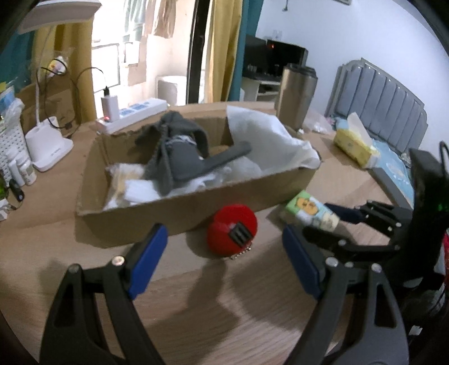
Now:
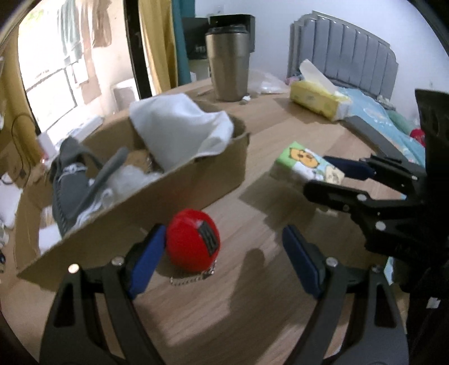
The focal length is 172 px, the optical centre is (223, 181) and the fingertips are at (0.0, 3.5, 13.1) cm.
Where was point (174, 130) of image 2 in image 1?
[269, 142]
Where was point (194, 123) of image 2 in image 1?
[286, 143]
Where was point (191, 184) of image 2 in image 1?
[287, 183]
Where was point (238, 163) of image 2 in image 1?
[307, 181]
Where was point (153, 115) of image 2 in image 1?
[251, 124]
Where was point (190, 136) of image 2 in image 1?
[281, 151]
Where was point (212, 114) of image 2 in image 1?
[298, 140]
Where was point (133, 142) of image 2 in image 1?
[222, 138]
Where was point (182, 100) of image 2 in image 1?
[277, 121]
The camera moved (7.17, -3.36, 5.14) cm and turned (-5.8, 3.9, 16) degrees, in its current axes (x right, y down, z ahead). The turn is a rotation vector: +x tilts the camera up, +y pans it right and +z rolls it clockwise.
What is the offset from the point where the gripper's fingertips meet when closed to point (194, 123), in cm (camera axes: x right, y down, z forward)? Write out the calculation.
Same point in image 1: (286, 143)
Lens distortion: too large to triangulate
Estimated depth: about 14.3 cm
Right of the camera: about -2.5 cm
Down from the camera: about -5.0 cm
Offset = (right, down, depth) - fingertips = (-2.5, -5.0, 14.3) - (0.0, 3.5, 13.1) = (-2.5, -8.5, 1.2) cm
Would closing now pinch that exact spot? no
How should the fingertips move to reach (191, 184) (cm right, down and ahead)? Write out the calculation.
Same point in image 1: (287, 183)
Lens distortion: small
Without the rotation = (287, 183) rotated by (5.8, -3.9, -16) degrees = (270, 150)
Shift in x = 270 - 191 = 79 px
Pixels from centre = 270 - 223 = 47 px
Depth = (focal length * move right - pixels from centre * move ahead) / shift = (172 * 7.17 - 47 * 5.14) / 79 = (1233.24 - 241.58) / 79 = 991.66 / 79 = 12.6 cm
Right of the camera = (x - centre x) * depth / focal length = (191 - 223) * 12.6 / 172 = -2.3 cm
Down from the camera = (y - centre y) * depth / focal length = (184 - 181) * 12.6 / 172 = 0.2 cm
Offset = (right, down, depth) - fingertips = (-2.3, 0.2, 12.6) - (0.0, 3.5, 13.1) = (-2.3, -3.3, -0.5) cm
Would closing now pinch that exact spot? no
